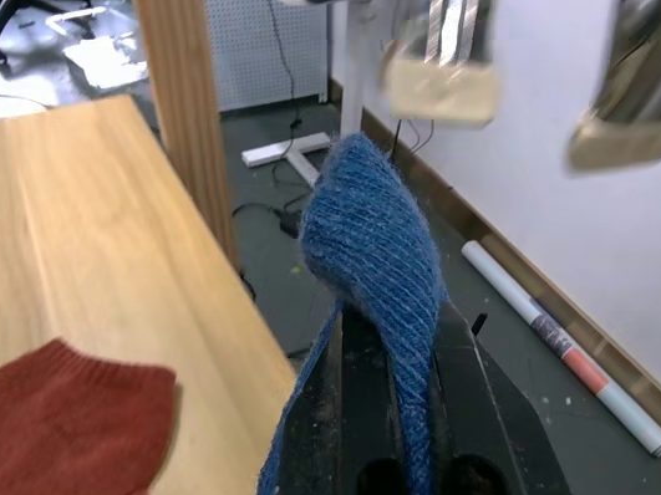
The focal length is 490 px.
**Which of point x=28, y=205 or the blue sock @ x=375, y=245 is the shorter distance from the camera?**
blue sock @ x=375, y=245

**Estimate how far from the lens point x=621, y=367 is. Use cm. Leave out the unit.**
89.6

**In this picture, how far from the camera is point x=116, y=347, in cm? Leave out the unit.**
27.0

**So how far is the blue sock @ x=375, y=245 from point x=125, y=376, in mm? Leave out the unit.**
215

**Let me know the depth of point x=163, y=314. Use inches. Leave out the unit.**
11.4

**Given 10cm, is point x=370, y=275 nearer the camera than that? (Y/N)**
Y

